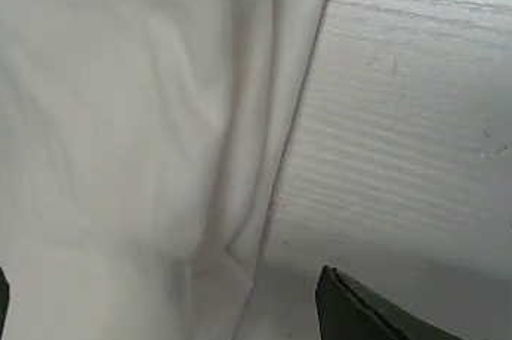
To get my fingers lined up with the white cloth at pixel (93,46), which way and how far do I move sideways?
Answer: Close to 2.5 centimetres to the left.
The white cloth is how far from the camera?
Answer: The camera is 19.6 centimetres from the white cloth.
